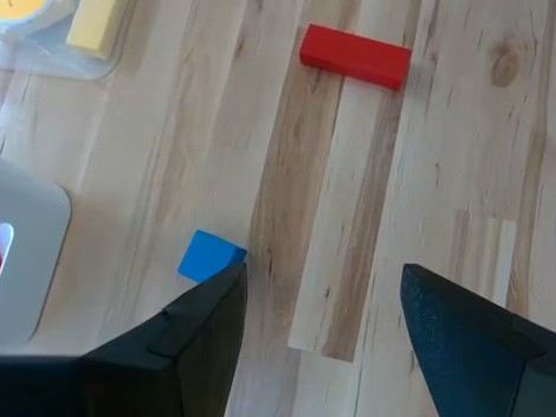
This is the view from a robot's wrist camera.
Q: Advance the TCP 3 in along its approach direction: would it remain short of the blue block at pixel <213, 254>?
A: yes
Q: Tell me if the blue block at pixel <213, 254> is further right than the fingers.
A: no
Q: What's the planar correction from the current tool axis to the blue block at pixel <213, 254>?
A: 2.5 in left / 1.9 in down
